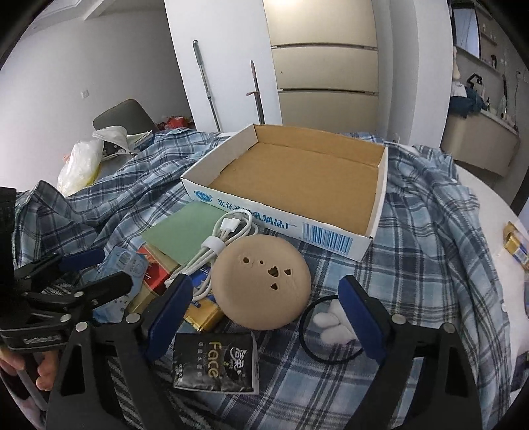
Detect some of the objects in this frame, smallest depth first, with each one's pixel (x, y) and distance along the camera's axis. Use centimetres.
1. black tissue pack: [225, 363]; 11.6 cm
2. white cotton ball: [340, 334]; 11.7 cm
3. white cotton ball: [324, 320]; 12.4 cm
4. white cotton ball: [335, 308]; 14.3 cm
5. yellow small box: [204, 318]; 14.7 cm
6. beige round silicone pad: [260, 282]; 15.4 cm
7. light blue plastic packet: [136, 265]; 16.1 cm
8. red small box: [155, 276]; 17.1 cm
9. white charging cable: [220, 238]; 18.4 cm
10. white cardboard box: [196, 181]; 27.6 cm

